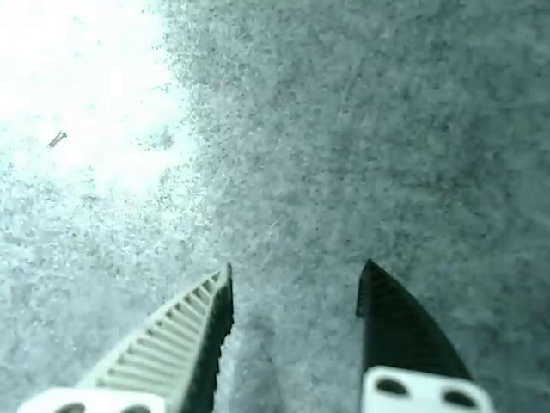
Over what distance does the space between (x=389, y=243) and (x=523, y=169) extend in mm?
49

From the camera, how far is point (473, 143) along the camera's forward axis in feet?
0.42

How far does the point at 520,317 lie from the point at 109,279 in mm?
138

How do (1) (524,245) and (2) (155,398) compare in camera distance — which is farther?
(1) (524,245)

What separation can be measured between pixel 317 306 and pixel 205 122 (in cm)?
7.4

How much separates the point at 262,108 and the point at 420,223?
0.213 ft

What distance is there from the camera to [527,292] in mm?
124

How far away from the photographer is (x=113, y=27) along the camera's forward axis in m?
0.14

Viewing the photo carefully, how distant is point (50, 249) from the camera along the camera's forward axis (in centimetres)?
14.4

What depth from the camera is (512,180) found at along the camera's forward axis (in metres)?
0.13

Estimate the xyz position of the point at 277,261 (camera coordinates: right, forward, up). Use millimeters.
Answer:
(4, 132, -20)

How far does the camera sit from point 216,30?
138mm

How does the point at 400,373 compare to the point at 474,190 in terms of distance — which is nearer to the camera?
the point at 400,373

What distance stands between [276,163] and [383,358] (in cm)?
7.1

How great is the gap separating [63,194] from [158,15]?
0.243 feet

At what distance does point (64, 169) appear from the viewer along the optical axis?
0.14 m

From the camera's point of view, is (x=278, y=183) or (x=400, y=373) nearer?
(x=400, y=373)

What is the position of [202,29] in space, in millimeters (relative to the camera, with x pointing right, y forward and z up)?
(-23, 139, 61)

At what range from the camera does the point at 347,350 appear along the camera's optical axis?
0.431 ft

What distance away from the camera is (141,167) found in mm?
141

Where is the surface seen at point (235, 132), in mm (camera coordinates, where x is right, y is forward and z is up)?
(-11, 135, 24)
